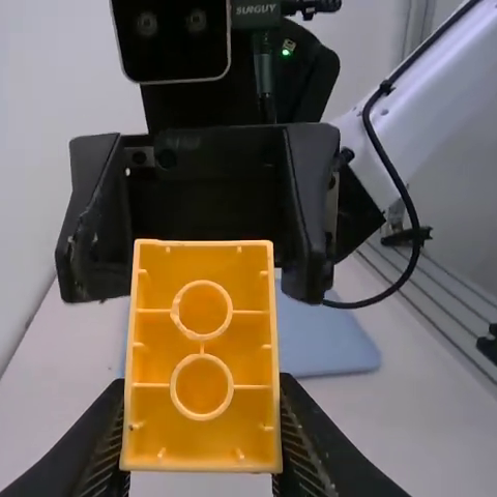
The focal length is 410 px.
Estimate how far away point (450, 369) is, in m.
0.571
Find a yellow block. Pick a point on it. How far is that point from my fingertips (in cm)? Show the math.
Where the fingertips would meet: pixel (201, 399), depth: about 9.5 cm
Yellow block: pixel (203, 388), depth: about 8.5 cm
Forward = object depth - fingertip depth = 8.5 - 9.5 = -1.0 cm
Right of the fingertips: about 0.0 cm
Down from the fingertips: about -0.6 cm
Straight-line distance = sqrt(forward^2 + right^2 + down^2) = sqrt((-1.0)^2 + 0.0^2 + (-0.6)^2) = 1.2 cm
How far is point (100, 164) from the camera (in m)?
0.137
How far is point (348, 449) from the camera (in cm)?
6.1
